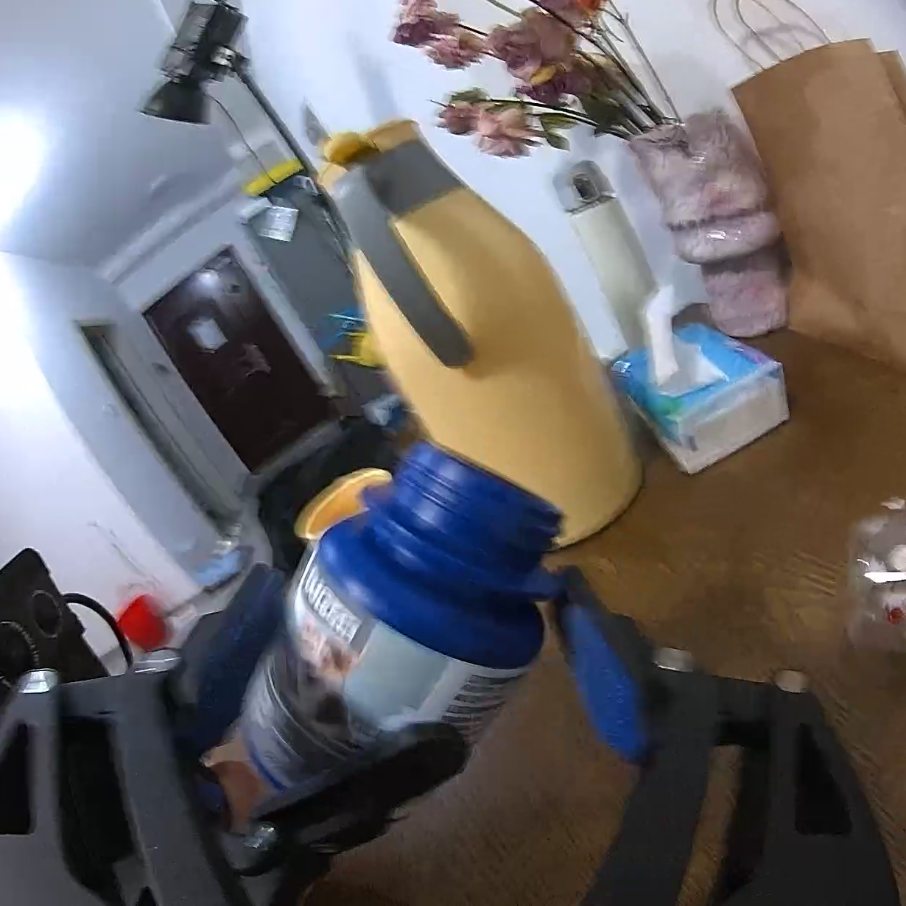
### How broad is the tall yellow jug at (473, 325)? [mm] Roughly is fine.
125

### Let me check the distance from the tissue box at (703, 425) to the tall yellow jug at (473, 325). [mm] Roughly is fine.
178

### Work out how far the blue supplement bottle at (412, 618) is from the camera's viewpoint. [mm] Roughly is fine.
85

